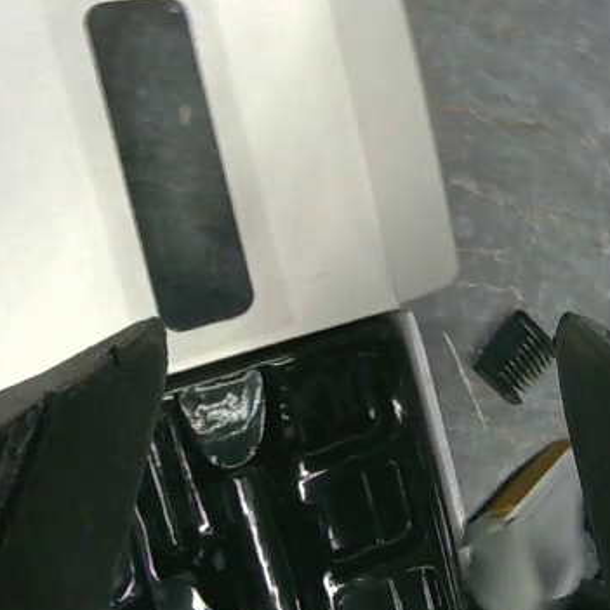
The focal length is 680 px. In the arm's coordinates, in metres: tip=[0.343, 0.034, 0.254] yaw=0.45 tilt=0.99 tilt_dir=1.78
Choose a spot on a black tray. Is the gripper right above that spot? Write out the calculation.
Black tray: pixel (313, 537)
Spot straight below the gripper: (233, 312)
Gap right in the image: about 0.044 m
Gap up in the image: about -0.116 m
Image right, in the arm's axes = (cos(yaw), sin(yaw)) = (cos(0.45), sin(0.45)) = (0.900, 0.435)
Image up, in the arm's axes = (-sin(yaw), cos(yaw)) = (-0.435, 0.900)
Move = gap right * image right + gap up * image up = 0.044 * (0.900, 0.435) + (-0.116) * (-0.435, 0.900) = (0.090, -0.085) m
Goal = tip + move = (0.343, 0.034) + (0.090, -0.085) = (0.433, -0.051) m
Length of the move = sqrt(0.090^2 + (-0.085)^2) = 0.124 m
Lined up (within 0.02 m)? 0.124 >= 0.02, so no
